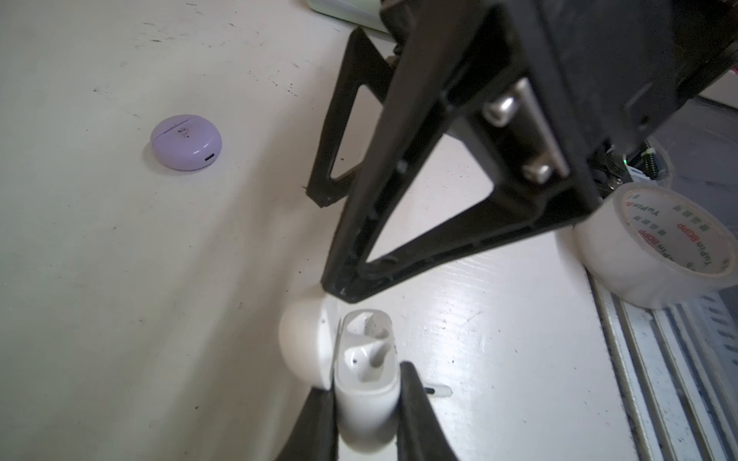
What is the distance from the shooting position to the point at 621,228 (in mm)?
204

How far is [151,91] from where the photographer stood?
9.90 inches

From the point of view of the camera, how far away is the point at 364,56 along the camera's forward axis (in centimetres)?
11.8

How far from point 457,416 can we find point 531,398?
56 millimetres

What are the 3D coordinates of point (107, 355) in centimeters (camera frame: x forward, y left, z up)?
(14.3, 14.6, -6.6)

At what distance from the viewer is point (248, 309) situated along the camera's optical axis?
168 millimetres

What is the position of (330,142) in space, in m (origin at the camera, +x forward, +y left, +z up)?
(0.129, 0.019, 0.041)

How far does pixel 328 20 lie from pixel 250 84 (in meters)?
0.195

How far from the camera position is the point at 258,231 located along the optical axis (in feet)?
0.644

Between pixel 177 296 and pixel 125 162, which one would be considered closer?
pixel 177 296

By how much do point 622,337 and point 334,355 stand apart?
0.248 metres

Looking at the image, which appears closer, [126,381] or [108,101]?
[126,381]

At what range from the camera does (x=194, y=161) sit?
0.204m

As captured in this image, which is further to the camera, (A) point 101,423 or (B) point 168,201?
(B) point 168,201

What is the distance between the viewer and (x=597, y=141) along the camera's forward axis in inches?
2.17

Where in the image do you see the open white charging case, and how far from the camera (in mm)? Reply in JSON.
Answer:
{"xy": [365, 383], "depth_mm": 73}

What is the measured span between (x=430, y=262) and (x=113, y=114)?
30.8 centimetres

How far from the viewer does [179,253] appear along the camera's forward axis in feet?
0.583
